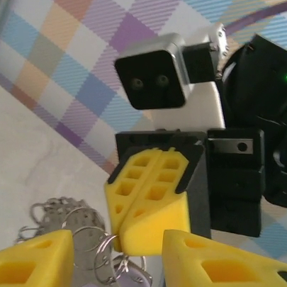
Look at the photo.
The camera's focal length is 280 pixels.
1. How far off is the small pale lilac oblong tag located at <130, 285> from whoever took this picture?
Approx. 14.1 cm
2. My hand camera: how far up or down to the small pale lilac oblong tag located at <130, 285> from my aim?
Down 5.7 cm
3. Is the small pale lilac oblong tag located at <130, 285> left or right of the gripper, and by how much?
Right 0.7 cm
